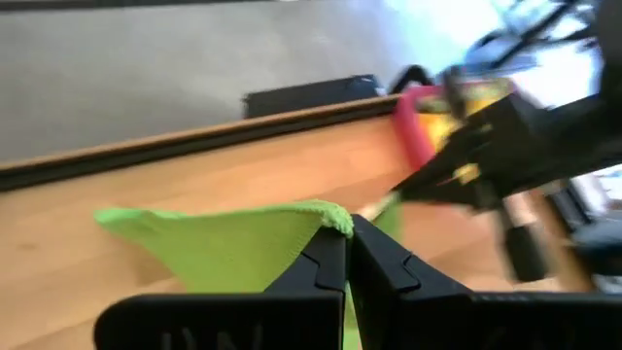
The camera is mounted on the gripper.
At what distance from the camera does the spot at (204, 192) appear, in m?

Approx. 0.404 m

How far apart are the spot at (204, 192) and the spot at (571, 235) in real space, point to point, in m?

Approx. 0.612 m

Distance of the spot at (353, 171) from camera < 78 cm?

Yes

